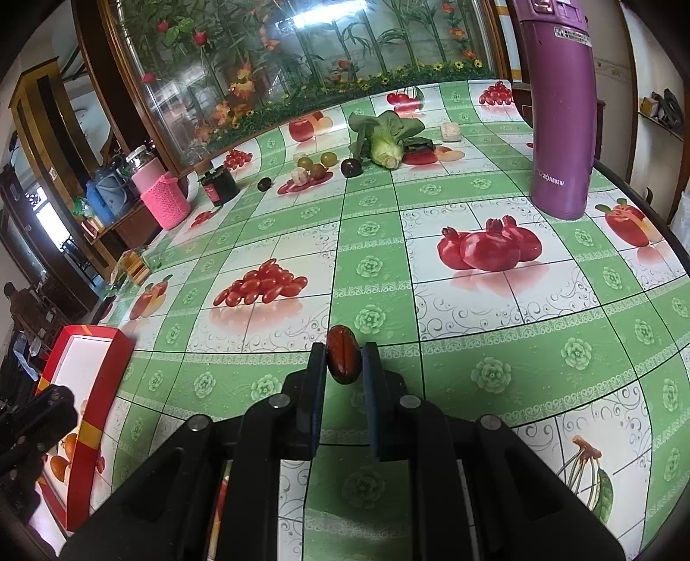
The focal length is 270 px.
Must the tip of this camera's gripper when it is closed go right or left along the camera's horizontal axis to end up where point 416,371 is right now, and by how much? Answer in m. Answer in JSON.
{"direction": "right", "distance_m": 0.040}

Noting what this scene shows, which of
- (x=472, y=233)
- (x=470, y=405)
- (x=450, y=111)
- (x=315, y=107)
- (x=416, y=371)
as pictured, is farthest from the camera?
(x=315, y=107)

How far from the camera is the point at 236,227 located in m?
0.332

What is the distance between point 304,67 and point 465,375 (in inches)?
52.60

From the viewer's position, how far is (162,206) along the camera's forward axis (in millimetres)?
417

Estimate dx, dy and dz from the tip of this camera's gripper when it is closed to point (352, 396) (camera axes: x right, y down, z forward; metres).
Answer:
(0.005, 0.025, 0.008)

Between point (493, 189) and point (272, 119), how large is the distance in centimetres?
120.6

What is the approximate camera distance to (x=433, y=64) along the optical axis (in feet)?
2.837

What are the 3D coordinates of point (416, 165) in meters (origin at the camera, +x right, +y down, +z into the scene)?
(0.096, -0.153, 0.309)

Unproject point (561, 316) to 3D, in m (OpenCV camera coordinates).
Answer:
(0.138, 0.021, 0.124)

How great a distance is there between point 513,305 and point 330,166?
1.093ft

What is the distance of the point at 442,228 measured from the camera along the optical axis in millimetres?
210

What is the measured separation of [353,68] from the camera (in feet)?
3.007

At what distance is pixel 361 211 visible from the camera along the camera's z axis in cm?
26.1

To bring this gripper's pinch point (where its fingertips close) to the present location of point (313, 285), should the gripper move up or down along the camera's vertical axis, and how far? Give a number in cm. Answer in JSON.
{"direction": "up", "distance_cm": 3.5}

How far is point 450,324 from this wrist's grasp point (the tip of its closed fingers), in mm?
68

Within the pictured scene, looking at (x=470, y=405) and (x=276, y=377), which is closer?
(x=470, y=405)

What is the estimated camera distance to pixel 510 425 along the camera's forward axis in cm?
9.7

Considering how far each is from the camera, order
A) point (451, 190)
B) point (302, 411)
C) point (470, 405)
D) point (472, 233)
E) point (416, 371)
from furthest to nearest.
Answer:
point (451, 190) → point (472, 233) → point (416, 371) → point (470, 405) → point (302, 411)

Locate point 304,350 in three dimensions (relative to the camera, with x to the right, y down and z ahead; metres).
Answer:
(-0.024, 0.043, 0.169)

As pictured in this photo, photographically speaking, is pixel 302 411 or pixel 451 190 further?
pixel 451 190

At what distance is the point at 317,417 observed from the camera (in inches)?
2.89

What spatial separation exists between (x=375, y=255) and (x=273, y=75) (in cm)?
124.2

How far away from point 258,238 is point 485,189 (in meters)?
0.254

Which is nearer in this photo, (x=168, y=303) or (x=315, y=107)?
(x=168, y=303)

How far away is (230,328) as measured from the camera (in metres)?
0.203

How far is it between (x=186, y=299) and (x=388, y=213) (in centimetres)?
22.9
